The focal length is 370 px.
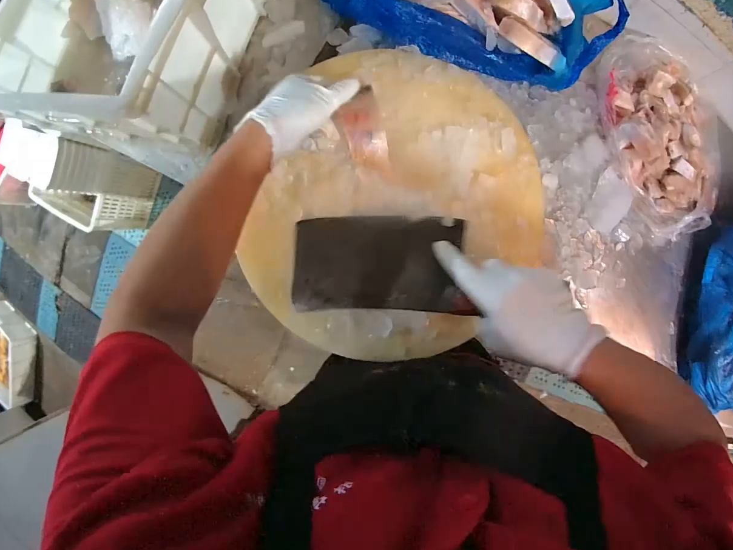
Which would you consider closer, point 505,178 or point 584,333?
point 584,333

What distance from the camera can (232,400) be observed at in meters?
1.282

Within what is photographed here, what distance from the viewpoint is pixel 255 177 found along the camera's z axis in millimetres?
314

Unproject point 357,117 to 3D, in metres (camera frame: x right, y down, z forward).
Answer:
(-0.009, -0.171, 0.381)

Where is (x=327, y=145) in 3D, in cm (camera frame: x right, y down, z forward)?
(-4.3, -14.2, 39.2)

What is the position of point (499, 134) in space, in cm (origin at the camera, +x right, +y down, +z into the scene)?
(16.9, -17.3, 42.4)

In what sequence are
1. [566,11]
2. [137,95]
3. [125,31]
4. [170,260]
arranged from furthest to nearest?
[125,31], [566,11], [137,95], [170,260]

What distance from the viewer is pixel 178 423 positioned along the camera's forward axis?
0.613 ft

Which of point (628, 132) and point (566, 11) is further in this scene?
point (628, 132)

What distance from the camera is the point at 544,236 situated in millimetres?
465

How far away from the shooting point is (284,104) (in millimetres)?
302

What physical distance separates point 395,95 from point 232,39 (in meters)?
0.240

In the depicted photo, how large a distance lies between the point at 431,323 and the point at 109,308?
1.139 ft

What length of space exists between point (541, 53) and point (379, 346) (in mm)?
458

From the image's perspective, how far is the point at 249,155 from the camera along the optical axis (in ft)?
0.969

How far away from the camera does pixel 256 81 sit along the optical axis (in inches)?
18.79

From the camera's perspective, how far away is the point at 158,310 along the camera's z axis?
249mm

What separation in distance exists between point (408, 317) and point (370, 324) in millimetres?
47

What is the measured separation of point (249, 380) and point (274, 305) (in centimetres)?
98.0

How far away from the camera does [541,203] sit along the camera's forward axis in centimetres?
44.6

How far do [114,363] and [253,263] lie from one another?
0.894 ft

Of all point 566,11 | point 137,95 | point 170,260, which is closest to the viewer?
point 170,260
